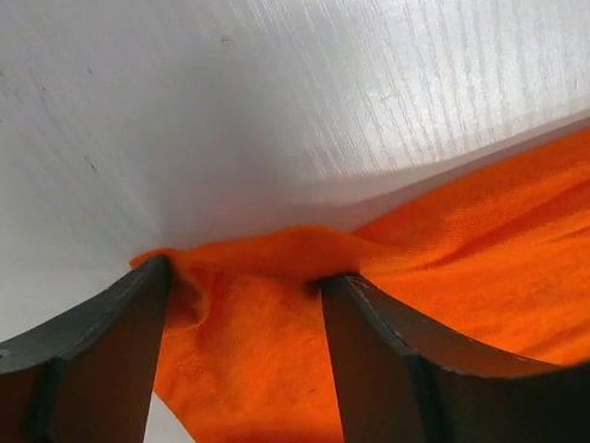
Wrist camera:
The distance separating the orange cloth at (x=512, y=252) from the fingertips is 3 inches.
